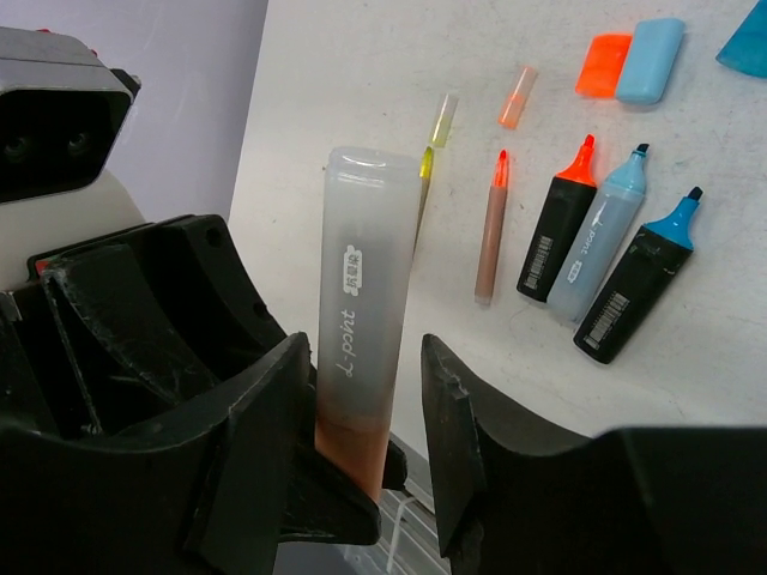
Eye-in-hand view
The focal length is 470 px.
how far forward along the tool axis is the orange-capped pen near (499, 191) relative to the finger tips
17.5 centimetres
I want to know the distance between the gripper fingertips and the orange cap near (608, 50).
23.1 centimetres
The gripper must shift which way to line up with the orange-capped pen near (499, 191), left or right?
right
